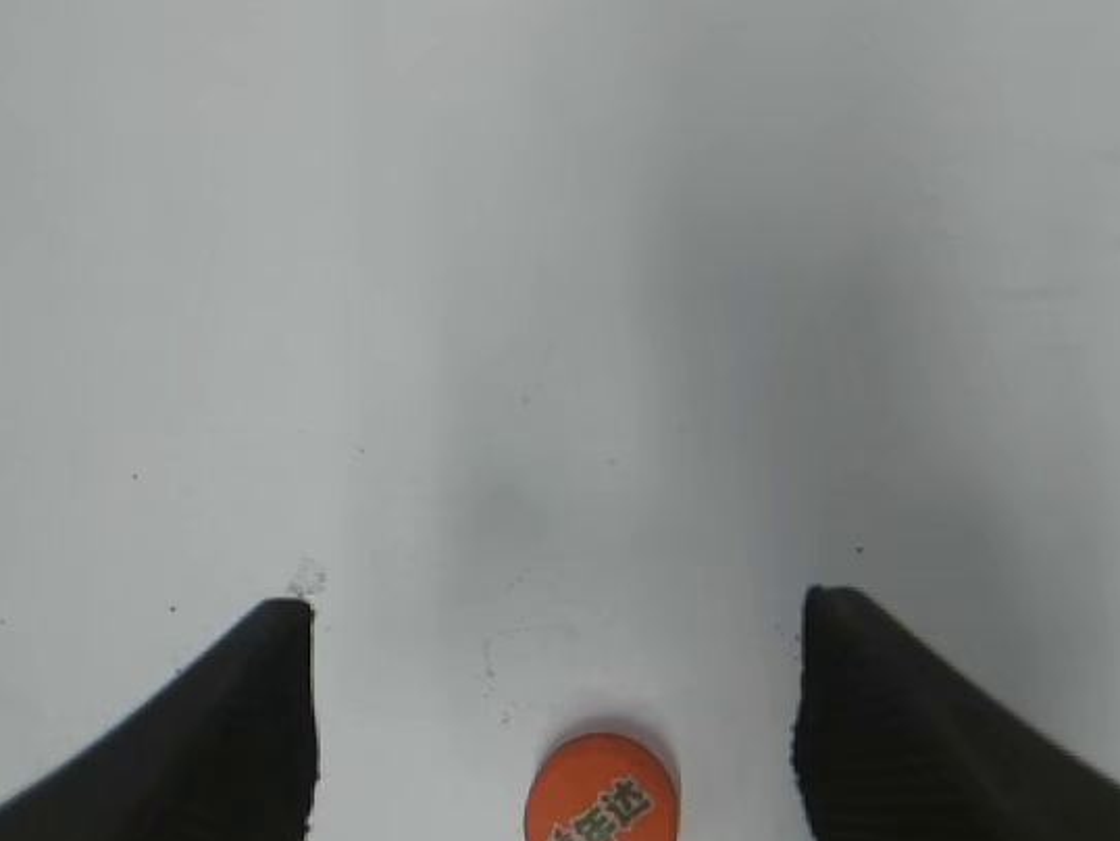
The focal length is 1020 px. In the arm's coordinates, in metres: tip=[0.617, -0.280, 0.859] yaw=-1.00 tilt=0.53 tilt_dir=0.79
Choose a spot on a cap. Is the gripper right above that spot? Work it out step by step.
Cap: at (604, 814)
Going straight down, the gripper lands at: (599, 630)
Offset right in the picture ≈ 0.001 m
Offset up in the picture ≈ -0.029 m
Picture right, in the arm's axes = (cos(yaw), sin(yaw)) = (cos(-1.00), sin(-1.00)) = (0.540, -0.841)
Picture up, in the arm's axes = (-sin(yaw), cos(yaw)) = (0.841, 0.540)
Move = offset right · picture right + offset up · picture up = 0.001 · (0.540, -0.841) + (-0.029) · (0.841, 0.540) = (-0.024, -0.017) m
Goal = tip + move = (0.617, -0.280) + (-0.024, -0.017) = (0.593, -0.297) m
Distance to move = √((-0.024)² + (-0.017)²) = 0.029 m
Lined up (within 0.02 m)? 0.029 ≥ 0.02, so no
